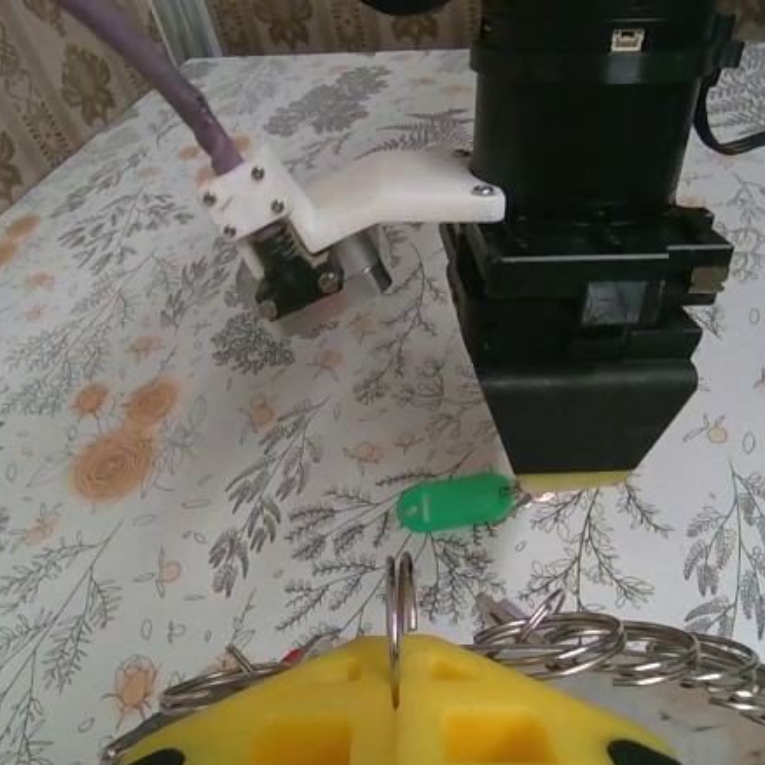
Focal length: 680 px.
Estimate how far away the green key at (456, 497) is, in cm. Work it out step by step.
Actual span ~ 2.0 cm
Endpoints: (453, 479), (462, 526)
Span in the image = sqrt((462 - 453)**2 + (526 - 479)**2) = 48 px
Depth = focal length * actual span / span in the image = 680 * 2.0 / 48 = 28.3 cm
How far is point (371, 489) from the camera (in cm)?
29.9
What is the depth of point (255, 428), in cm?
33.6
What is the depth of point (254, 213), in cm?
17.2
